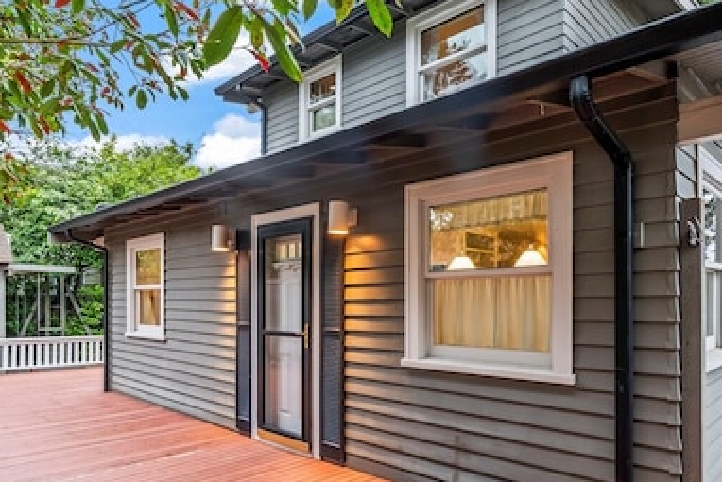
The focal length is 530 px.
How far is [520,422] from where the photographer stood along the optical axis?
2978 millimetres

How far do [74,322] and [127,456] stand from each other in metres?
11.2

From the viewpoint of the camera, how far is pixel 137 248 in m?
7.28

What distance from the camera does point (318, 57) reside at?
7.23m

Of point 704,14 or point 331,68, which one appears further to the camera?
point 331,68

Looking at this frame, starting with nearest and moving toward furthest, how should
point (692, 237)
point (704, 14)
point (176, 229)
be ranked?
point (704, 14), point (692, 237), point (176, 229)

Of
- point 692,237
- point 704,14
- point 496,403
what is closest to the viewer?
point 704,14

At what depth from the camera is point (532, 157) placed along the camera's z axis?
3.08m

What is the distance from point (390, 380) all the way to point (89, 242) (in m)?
6.09

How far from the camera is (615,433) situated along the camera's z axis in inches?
101

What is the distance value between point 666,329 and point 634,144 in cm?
96

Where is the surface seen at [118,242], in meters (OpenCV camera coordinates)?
(-3.36, 0.06, 7.74)

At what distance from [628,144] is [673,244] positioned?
571 mm

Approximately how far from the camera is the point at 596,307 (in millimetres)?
2729

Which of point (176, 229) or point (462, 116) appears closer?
point (462, 116)

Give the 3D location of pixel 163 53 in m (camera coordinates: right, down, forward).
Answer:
(-0.92, -0.88, 2.68)

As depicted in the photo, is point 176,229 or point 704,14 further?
point 176,229

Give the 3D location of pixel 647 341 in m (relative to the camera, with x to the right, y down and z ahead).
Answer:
(1.46, 0.51, 2.52)

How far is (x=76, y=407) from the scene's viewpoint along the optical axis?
6572mm

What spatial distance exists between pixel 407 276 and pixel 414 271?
0.07 m

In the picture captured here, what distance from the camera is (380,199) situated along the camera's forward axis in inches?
157

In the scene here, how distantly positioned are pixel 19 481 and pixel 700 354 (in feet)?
14.9

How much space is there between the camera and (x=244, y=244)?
5.23 metres
